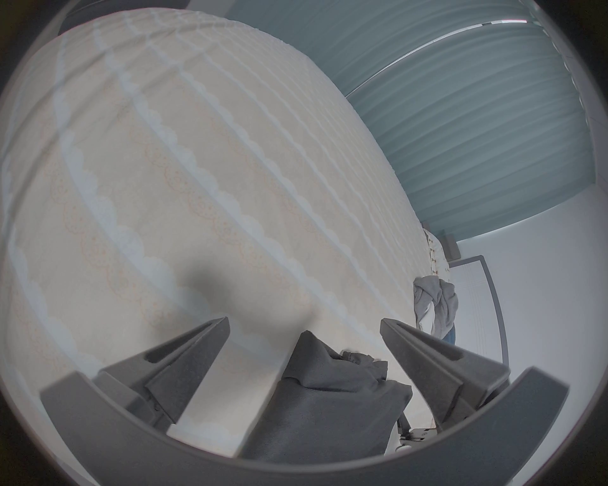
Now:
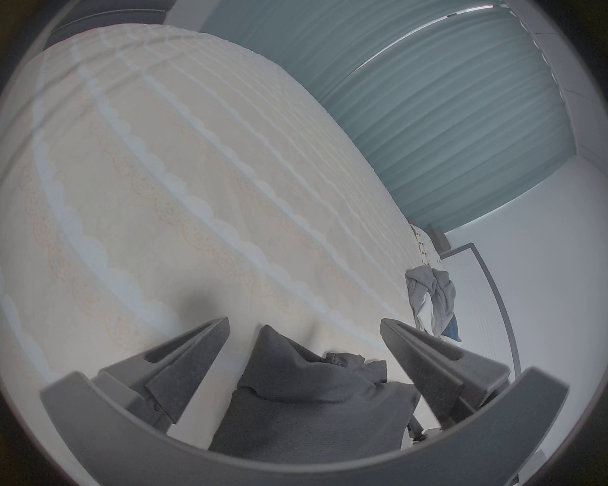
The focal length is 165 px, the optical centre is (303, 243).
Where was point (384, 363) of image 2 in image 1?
[385, 363]
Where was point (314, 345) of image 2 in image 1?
[334, 344]
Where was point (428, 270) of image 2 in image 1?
[436, 281]
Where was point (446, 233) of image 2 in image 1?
[458, 242]
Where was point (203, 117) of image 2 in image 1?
[246, 125]
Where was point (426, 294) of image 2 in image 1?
[430, 303]
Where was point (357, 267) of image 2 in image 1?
[374, 276]
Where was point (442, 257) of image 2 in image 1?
[450, 266]
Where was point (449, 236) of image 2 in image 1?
[460, 245]
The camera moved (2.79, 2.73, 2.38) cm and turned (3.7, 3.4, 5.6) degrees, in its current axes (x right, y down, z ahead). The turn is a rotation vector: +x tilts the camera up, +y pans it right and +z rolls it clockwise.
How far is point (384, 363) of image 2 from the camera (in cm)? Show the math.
Match in image 1: (385, 363)
Lens distortion: too large to triangulate
Depth ≈ 18.5 cm
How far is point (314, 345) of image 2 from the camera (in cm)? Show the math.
Match in image 1: (334, 344)
Lens distortion: too large to triangulate
Depth ≈ 13.6 cm
